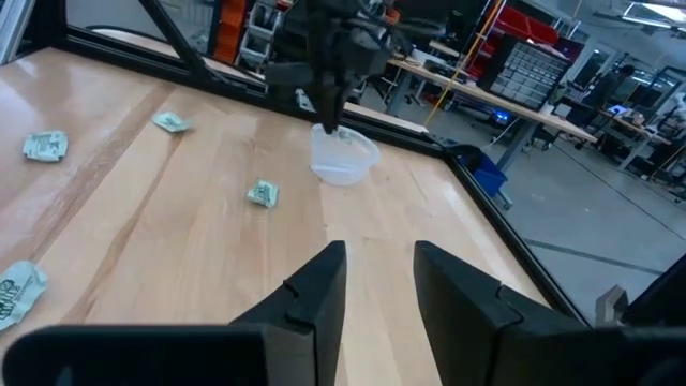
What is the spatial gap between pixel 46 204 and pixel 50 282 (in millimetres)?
89

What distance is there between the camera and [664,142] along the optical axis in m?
4.368

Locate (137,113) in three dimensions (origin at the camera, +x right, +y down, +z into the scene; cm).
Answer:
(-27.8, -11.0, 46.2)

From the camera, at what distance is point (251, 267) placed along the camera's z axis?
1.056 feet

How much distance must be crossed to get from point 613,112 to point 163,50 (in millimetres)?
5323

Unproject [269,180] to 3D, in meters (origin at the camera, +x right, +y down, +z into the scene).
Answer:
(-0.096, -0.018, 0.446)

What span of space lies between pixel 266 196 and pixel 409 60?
7.015ft

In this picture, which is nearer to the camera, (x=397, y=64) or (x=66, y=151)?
(x=66, y=151)

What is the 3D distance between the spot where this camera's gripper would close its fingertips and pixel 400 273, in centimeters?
29.5

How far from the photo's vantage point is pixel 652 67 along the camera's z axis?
4.162m

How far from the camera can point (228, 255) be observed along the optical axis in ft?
1.059

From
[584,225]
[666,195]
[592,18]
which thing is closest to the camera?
[584,225]

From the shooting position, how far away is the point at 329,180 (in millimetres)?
489

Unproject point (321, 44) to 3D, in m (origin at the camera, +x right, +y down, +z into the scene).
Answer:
(-0.028, -0.177, 0.408)

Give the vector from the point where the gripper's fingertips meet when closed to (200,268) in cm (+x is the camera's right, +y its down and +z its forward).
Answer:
(-13.5, 4.5, 19.0)

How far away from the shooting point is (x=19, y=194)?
0.962 ft

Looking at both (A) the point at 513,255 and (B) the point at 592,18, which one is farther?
(B) the point at 592,18

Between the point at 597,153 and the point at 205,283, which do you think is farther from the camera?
the point at 597,153

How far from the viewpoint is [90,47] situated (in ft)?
1.749

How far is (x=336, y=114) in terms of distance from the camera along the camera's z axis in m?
0.477

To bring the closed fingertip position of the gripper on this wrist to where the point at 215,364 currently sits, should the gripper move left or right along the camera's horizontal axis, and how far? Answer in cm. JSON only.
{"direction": "left", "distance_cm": 2.4}

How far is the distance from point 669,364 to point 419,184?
57.3 centimetres

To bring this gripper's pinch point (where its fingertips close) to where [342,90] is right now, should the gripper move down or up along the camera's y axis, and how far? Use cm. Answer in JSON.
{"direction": "up", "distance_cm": 15.5}

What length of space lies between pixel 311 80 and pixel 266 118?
0.196m

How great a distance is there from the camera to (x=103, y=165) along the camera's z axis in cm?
35.8

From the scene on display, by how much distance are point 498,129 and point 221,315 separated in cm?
430.2

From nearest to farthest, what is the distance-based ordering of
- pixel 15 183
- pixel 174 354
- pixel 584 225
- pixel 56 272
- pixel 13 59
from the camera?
1. pixel 174 354
2. pixel 56 272
3. pixel 15 183
4. pixel 13 59
5. pixel 584 225
